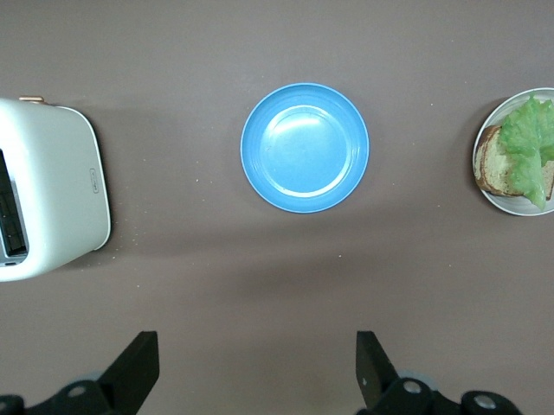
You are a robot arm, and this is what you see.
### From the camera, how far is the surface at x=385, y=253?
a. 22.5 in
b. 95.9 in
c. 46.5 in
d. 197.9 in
a

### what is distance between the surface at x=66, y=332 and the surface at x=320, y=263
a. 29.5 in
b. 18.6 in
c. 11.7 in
b

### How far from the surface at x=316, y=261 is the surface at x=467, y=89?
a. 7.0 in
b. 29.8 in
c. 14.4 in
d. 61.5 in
c

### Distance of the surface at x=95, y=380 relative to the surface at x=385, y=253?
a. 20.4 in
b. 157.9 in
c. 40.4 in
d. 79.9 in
a

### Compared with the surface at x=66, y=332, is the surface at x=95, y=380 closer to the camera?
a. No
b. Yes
b

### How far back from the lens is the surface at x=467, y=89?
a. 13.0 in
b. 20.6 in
b

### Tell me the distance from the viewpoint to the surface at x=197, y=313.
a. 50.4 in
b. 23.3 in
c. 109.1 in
b

